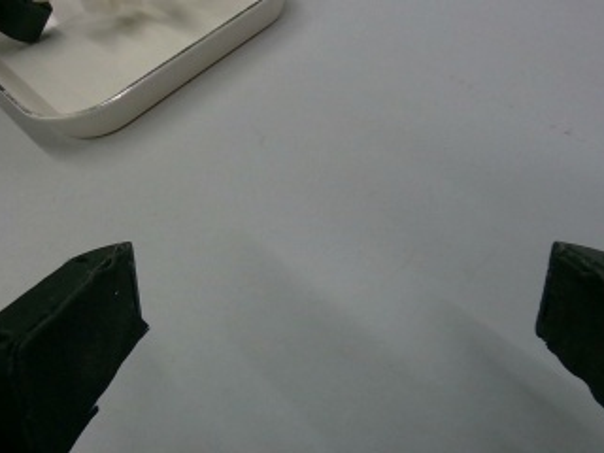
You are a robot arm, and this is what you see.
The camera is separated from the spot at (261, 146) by 167 millimeters.
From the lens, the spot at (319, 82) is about 185 millimeters away.
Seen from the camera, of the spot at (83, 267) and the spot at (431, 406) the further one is the spot at (431, 406).
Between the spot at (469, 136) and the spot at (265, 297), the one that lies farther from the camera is the spot at (469, 136).
